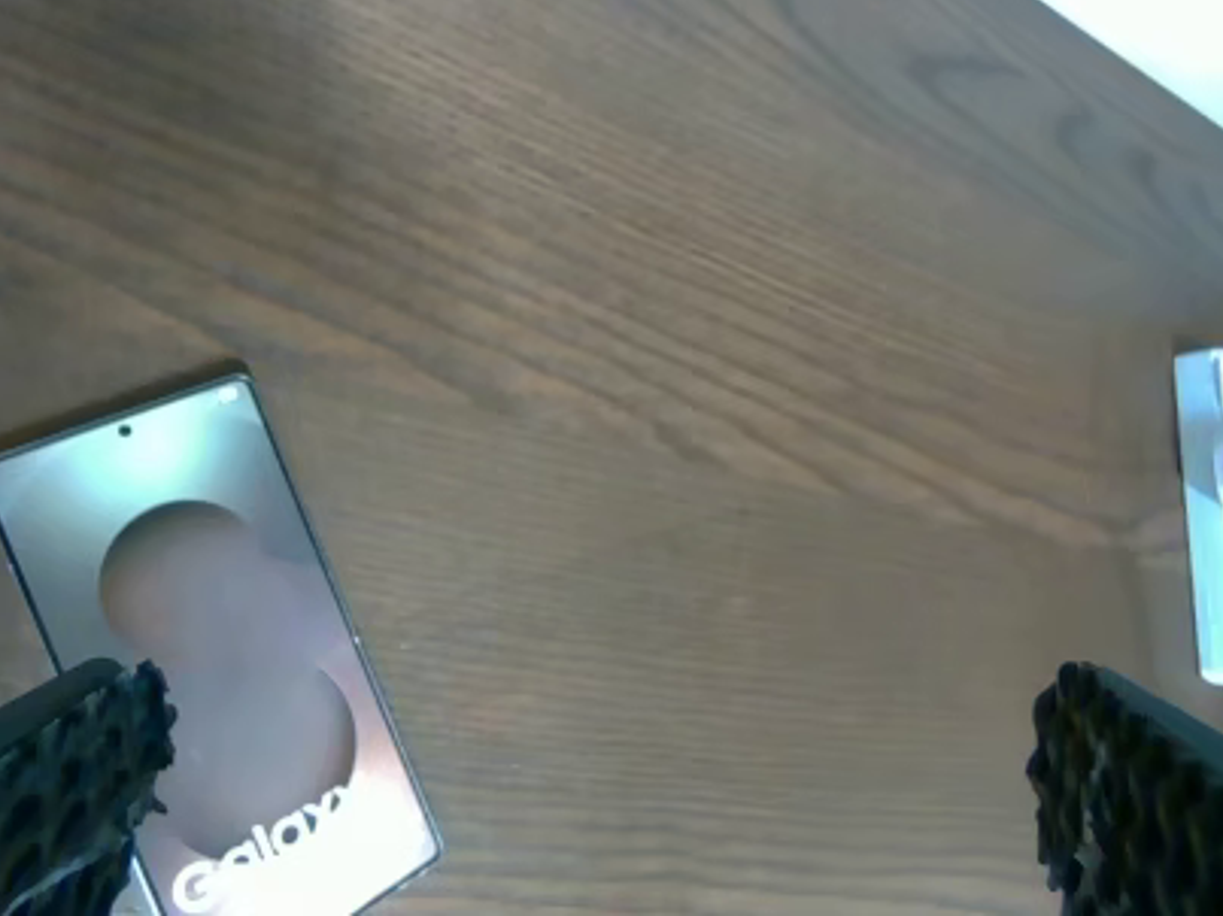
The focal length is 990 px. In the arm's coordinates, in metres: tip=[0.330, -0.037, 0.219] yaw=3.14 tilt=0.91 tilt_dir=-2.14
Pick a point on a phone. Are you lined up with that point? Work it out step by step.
Phone: pixel (165, 556)
Spot straight below the gripper: (148, 667)
Offset right in the image ≈ 0.000 m
Offset up in the image ≈ 0.030 m
Image right, in the arm's axes = (cos(yaw), sin(yaw)) = (cos(3.14), sin(3.14)) = (-1.000, 0.002)
Image up, in the arm's axes = (-sin(yaw), cos(yaw)) = (-0.002, -1.000)
Move = offset right · image right + offset up · image up = 0.000 · (-1.000, 0.002) + 0.030 · (-0.002, -1.000) = (0.000, -0.030) m
New position = tip + move = (0.330, -0.037) + (0.000, -0.030) = (0.330, -0.067) m
Distance to move = √(0.000² + (-0.030)²) = 0.030 m
Lined up (within 0.02 m)? 0.030 ≥ 0.02, so no
